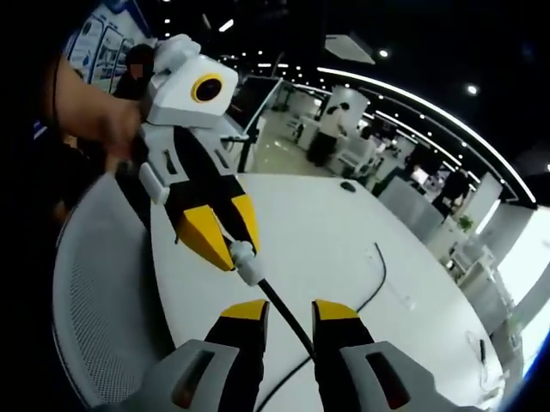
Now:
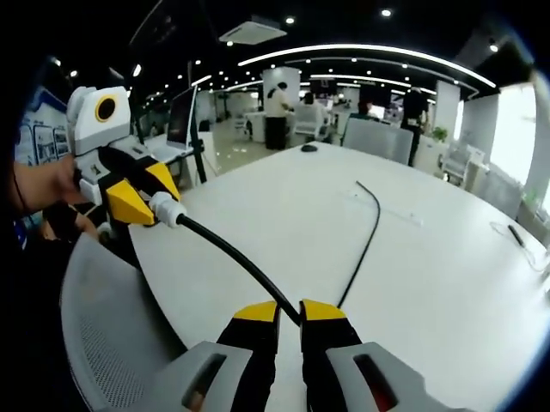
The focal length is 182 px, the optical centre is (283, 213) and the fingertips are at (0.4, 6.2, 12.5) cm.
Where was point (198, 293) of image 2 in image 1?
[201, 289]
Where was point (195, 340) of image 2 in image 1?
[184, 337]
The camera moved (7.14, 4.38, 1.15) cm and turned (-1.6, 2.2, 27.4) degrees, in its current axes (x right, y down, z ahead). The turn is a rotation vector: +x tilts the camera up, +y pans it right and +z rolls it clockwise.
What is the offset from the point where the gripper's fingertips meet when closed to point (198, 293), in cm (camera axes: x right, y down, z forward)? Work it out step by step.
In image 1: (201, 289)
Lens distortion: too large to triangulate
Depth: about 28.8 cm
Right of the camera: about -15.7 cm
Down from the camera: about 14.7 cm
From the fingertips = (right, down, depth) - fingertips = (-15.7, 14.7, 28.8) - (0.4, 6.2, 12.5) = (-16.1, 8.5, 16.3) cm
If I closed now, would that point be between the fingertips? no
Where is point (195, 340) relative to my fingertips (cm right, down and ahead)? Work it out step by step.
In image 1: (184, 337)
Lens distortion: too large to triangulate
Depth: about 21.1 cm
Right of the camera: about -13.8 cm
Down from the camera: about 20.0 cm
From the fingertips = (right, down, depth) - fingertips = (-13.8, 20.0, 21.1) - (0.4, 6.2, 12.5) = (-14.2, 13.8, 8.6) cm
If I closed now, would that point be between the fingertips? no
